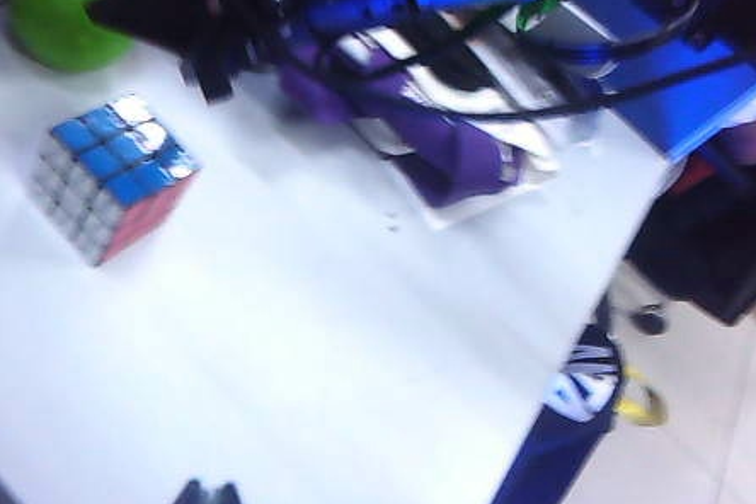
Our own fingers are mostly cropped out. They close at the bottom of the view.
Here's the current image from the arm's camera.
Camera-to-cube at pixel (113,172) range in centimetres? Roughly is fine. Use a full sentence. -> Looking through the camera, the cube at pixel (113,172) is about 38 centimeters away.
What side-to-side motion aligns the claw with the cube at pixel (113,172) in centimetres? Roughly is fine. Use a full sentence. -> The lateral shift required before the jaws line up with the cube at pixel (113,172) is 8 centimeters to the left.
